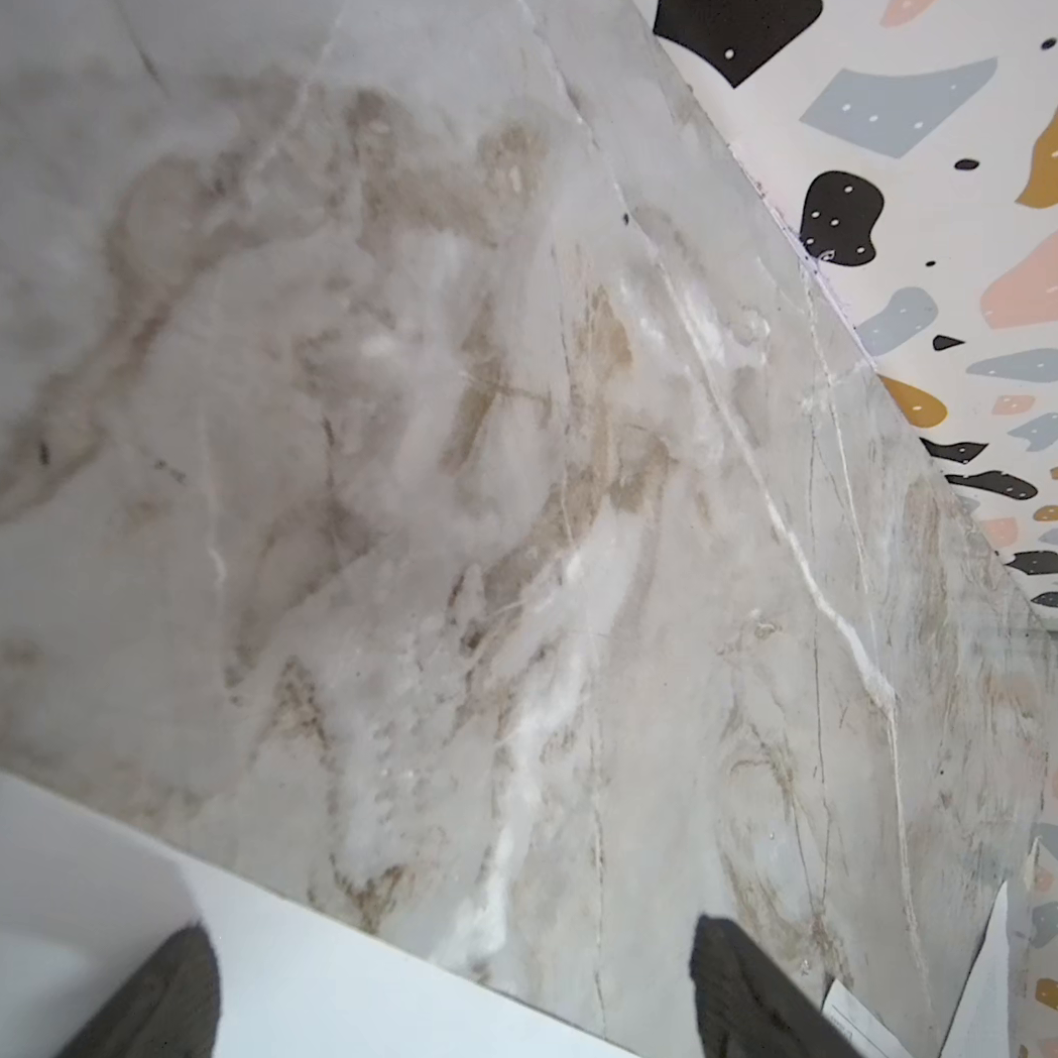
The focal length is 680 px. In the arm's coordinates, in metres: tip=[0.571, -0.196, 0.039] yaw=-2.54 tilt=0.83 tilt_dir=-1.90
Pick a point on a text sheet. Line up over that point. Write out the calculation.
Text sheet: at (387, 1025)
Going straight down, the gripper lands at: (342, 905)
Error right in the image: about 0.009 m
Error up in the image: about -0.023 m
Image right, in the arm's axes = (cos(yaw), sin(yaw)) = (cos(-2.54), sin(-2.54)) = (-0.824, -0.566)
Image up, in the arm's axes = (-sin(yaw), cos(yaw)) = (0.566, -0.824)
Move = error right * image right + error up * image up = 0.009 * (-0.824, -0.566) + (-0.023) * (0.566, -0.824) = (-0.020, 0.014) m
Target = tip + move = (0.571, -0.196) + (-0.020, 0.014) = (0.551, -0.182) m
Length of the move = sqrt((-0.020)^2 + 0.014^2) = 0.024 m
Lined up to begin with (within 0.02 m)? 0.024 >= 0.02, so no
